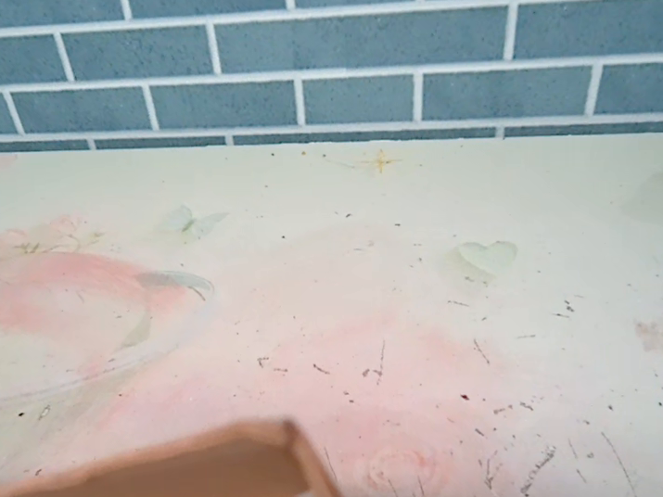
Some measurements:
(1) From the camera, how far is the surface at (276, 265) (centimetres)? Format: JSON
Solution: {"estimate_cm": 38.7}
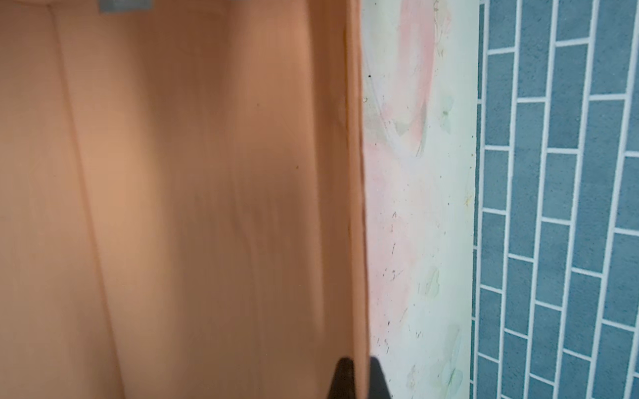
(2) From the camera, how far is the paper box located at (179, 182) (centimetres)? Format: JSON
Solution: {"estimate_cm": 14.5}
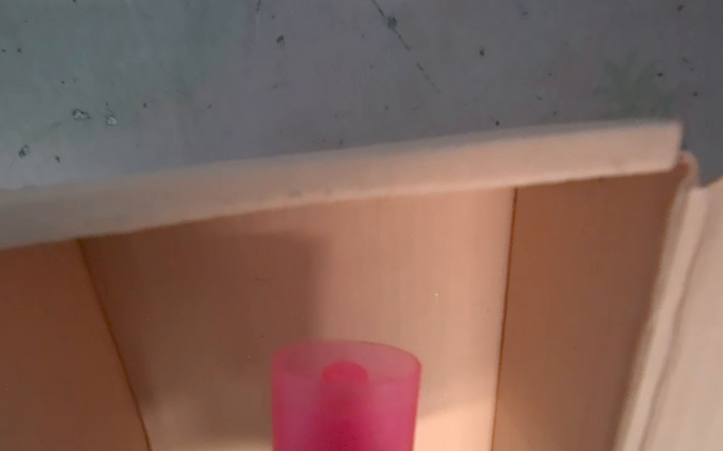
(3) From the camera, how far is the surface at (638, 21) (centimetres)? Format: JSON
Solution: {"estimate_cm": 12.8}
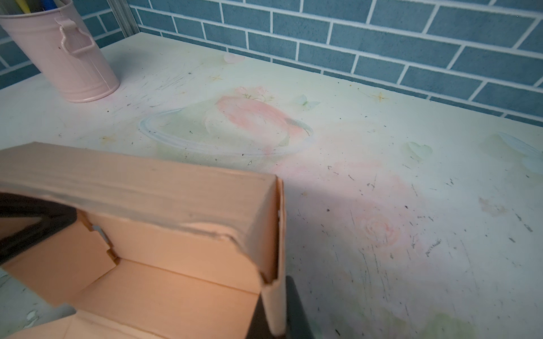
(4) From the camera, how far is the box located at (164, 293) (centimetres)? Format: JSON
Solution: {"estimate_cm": 16.9}
